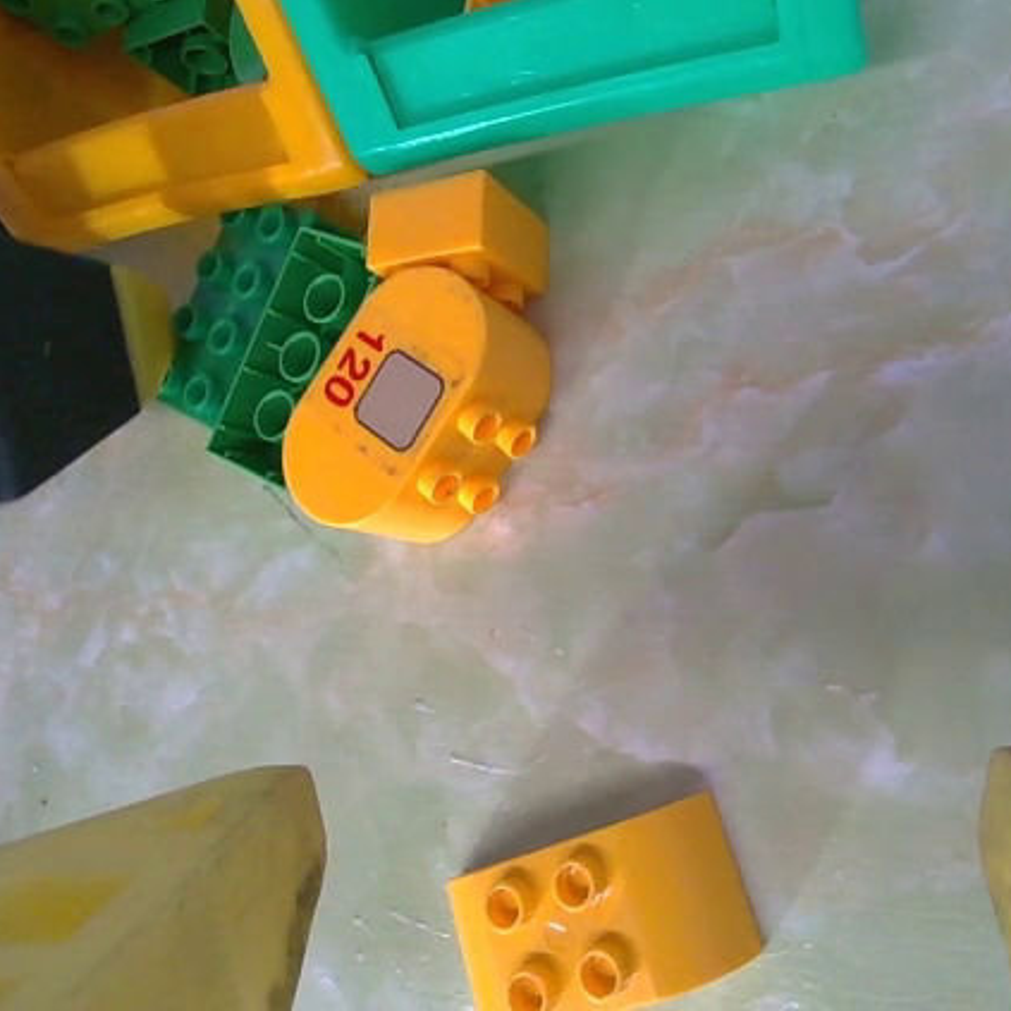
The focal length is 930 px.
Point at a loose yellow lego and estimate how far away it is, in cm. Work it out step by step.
Location: (608, 907)
Edges: (467, 970), (740, 875)
Apparent size = sqrt((740 - 467)**2 + (970 - 875)**2) = 289 px
Actual size ~ 5.9 cm
Depth = focal length * actual size / apparent size = 930 * 5.9 / 289 = 19.0 cm
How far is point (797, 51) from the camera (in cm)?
18.4
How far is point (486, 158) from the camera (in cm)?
25.0
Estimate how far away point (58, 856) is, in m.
0.07
